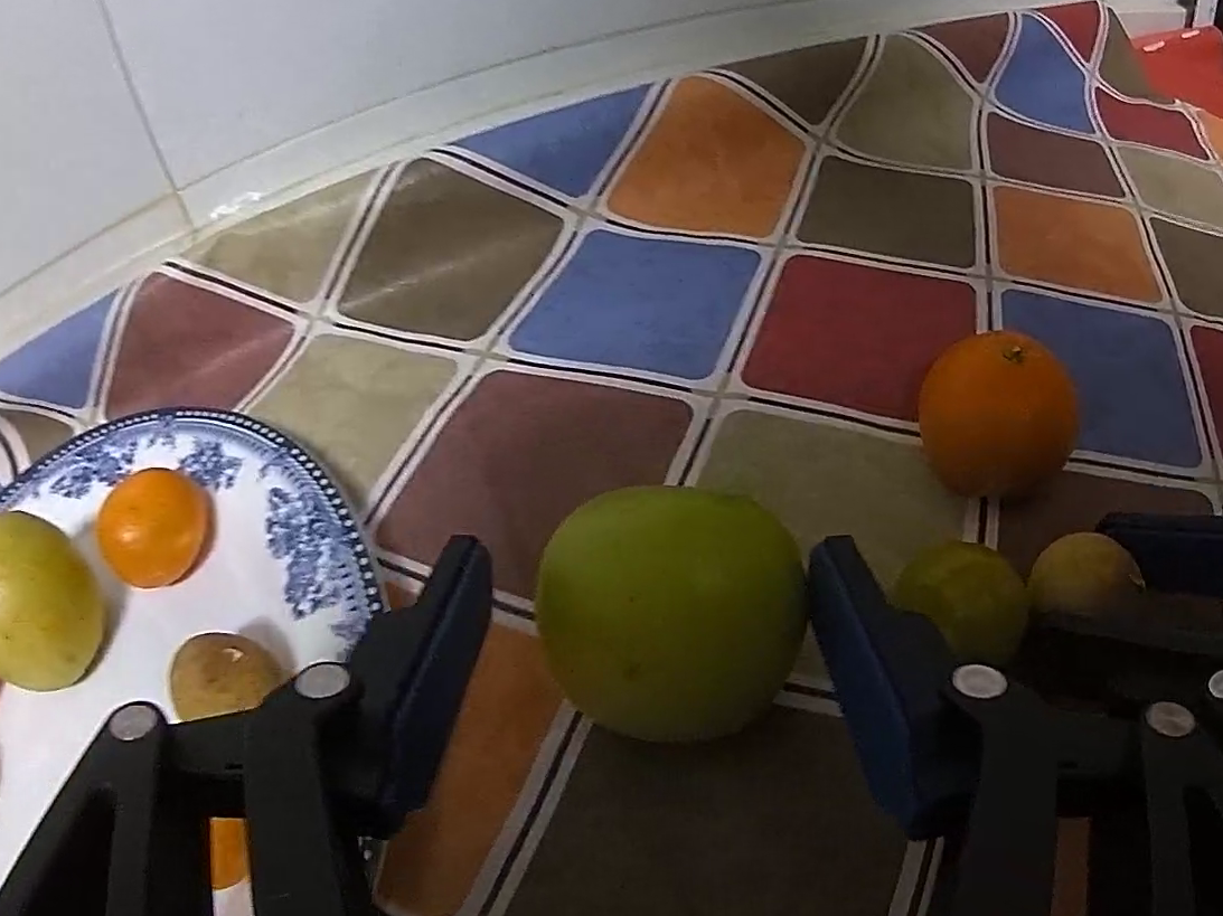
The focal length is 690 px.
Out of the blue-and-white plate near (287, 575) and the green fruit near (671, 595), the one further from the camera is the blue-and-white plate.
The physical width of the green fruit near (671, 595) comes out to 1.8 in.
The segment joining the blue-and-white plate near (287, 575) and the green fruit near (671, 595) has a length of 4.2 in.
